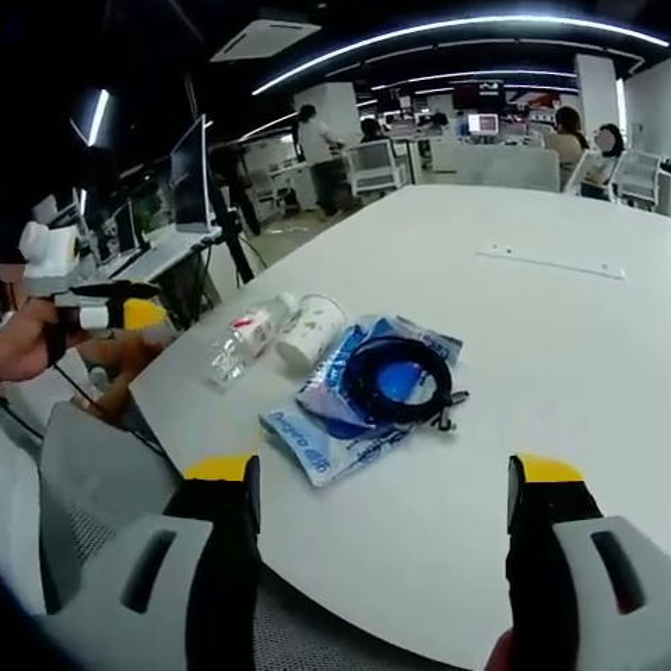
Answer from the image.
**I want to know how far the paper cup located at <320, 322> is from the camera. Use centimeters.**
35.5 centimeters

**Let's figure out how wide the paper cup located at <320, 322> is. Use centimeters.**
4.9 centimeters

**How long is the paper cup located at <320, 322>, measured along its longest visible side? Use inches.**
3.8 inches

